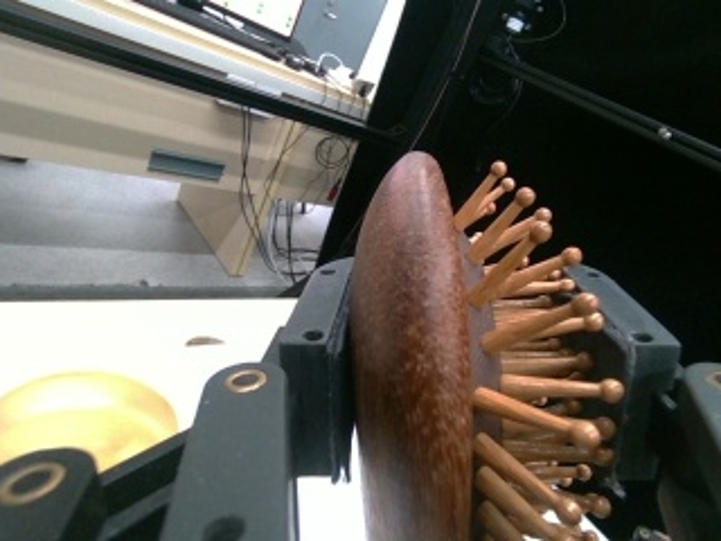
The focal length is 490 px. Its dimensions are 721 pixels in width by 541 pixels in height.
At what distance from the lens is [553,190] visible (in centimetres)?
127.8

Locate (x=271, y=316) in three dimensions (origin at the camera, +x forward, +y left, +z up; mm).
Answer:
(560, 98, -52)

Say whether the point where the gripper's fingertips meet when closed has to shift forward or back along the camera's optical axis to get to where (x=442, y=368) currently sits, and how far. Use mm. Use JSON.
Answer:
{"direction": "back", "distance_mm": 45}

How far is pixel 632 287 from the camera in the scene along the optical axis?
1115mm

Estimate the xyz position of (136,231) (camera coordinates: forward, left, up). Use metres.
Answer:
(1.781, 0.777, 0.138)

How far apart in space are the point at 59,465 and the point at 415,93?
1432mm

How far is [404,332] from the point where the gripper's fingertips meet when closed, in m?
0.043

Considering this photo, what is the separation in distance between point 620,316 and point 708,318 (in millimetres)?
1153

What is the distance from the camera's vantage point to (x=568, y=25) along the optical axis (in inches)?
48.62

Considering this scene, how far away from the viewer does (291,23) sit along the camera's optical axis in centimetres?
167.4

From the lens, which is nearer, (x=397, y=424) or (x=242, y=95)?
(x=397, y=424)

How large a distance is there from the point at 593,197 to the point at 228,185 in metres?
1.083

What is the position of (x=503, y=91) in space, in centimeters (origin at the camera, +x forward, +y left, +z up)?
(137.8, -41.5, 51.8)

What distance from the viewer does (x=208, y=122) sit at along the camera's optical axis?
1429mm

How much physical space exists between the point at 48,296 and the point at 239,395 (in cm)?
148.9

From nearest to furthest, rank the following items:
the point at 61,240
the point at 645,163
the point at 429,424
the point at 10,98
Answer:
1. the point at 429,424
2. the point at 645,163
3. the point at 10,98
4. the point at 61,240

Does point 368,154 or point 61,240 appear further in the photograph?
point 61,240

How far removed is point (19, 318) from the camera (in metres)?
0.420

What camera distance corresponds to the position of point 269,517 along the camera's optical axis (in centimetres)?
5.0

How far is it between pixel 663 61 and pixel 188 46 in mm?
1134

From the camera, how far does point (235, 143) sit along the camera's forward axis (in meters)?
1.508

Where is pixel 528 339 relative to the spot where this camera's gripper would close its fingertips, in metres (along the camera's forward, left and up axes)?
(-0.026, -0.011, -0.005)

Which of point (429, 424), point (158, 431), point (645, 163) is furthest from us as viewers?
point (645, 163)

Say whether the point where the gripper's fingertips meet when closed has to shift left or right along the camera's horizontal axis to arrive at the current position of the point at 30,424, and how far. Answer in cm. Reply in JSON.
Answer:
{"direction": "left", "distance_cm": 16.9}

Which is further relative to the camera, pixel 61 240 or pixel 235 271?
pixel 235 271

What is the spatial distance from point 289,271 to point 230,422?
1858mm

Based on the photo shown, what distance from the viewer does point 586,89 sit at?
1.186 meters
